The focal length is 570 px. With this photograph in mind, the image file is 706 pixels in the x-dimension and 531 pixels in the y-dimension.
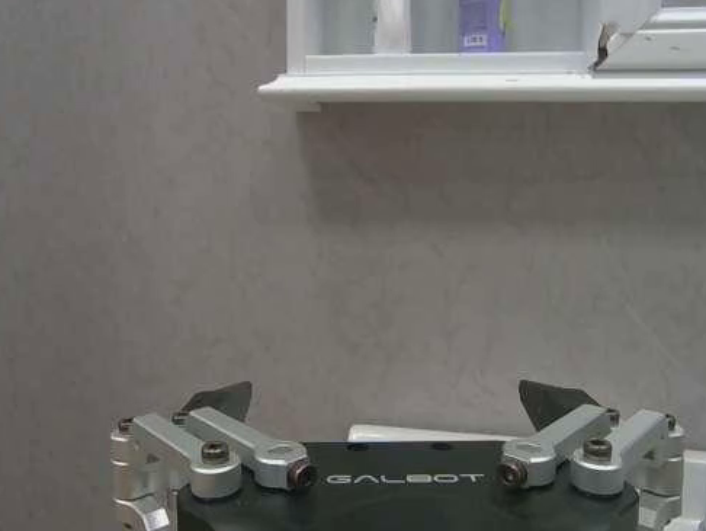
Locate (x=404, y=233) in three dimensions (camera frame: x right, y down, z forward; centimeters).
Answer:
(5.8, -3.5, 63.9)

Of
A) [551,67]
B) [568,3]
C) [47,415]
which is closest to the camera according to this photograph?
[551,67]

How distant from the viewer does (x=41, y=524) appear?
79.2cm

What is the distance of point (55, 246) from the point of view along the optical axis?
2.358 feet

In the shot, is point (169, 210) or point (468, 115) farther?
point (169, 210)

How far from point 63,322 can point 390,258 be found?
43.3 cm

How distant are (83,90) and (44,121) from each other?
66 millimetres

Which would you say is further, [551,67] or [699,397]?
[699,397]

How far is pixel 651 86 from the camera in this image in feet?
1.529

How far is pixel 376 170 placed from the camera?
0.633 meters

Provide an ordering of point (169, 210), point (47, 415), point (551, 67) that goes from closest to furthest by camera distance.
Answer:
point (551, 67) < point (169, 210) < point (47, 415)

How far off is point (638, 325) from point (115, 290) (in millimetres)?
616

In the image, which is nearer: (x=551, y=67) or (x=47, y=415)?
(x=551, y=67)

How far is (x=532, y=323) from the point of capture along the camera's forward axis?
2.069 ft

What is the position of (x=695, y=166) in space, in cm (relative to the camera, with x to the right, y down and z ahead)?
(35.2, -10.2, 57.7)

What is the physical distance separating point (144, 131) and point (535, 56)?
446 millimetres

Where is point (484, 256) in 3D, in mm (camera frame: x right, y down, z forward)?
(145, -9, 628)

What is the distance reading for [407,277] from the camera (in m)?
0.646

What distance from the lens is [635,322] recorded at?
61.2 centimetres

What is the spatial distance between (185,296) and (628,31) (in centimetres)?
54.5

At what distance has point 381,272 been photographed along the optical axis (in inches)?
25.62

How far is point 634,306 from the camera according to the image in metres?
0.610

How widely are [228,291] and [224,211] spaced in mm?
96
